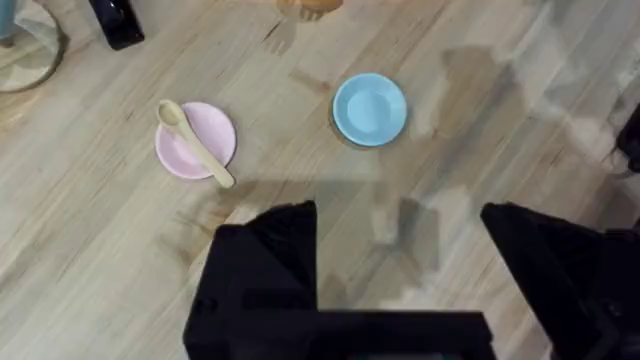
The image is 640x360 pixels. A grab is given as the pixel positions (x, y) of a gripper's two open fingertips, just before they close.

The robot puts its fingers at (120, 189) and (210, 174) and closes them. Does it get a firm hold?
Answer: No

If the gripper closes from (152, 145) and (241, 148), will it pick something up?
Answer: Yes

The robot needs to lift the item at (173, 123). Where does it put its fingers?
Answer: [[170, 177], [228, 111]]

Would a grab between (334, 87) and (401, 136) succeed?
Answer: Yes

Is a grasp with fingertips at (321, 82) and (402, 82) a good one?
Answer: No

